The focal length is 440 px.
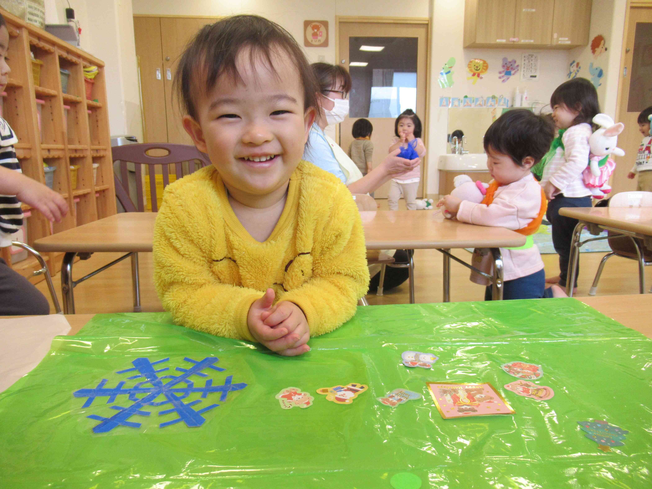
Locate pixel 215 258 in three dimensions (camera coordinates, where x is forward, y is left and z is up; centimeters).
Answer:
(74, 18, -2)

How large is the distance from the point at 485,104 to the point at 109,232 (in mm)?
5490

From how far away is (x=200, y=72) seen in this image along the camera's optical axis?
659mm

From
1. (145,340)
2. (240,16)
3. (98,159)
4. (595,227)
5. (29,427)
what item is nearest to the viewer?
(29,427)

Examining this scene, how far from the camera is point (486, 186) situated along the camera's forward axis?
1.75 meters

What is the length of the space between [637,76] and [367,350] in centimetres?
645

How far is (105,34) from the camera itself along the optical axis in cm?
389

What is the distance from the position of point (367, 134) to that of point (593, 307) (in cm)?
474

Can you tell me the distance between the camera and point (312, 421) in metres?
0.42

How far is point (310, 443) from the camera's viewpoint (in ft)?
1.26

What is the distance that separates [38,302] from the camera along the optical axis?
122cm

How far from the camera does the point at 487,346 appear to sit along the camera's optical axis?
572mm

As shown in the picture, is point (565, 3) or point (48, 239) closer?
point (48, 239)

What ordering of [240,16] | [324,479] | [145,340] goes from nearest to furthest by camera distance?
1. [324,479]
2. [145,340]
3. [240,16]

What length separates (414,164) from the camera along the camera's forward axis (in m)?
1.57

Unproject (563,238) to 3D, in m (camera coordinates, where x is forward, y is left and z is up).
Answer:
(2.45, -1.32, 0.03)

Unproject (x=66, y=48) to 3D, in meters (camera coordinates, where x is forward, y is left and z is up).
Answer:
(2.90, 1.71, 1.29)

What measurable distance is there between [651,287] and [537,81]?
427 cm

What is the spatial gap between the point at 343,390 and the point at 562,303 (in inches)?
17.4

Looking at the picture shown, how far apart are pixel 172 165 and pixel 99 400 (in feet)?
16.4

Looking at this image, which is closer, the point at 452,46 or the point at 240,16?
the point at 240,16

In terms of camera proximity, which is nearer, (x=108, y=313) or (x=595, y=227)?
(x=108, y=313)

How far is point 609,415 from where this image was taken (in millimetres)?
419
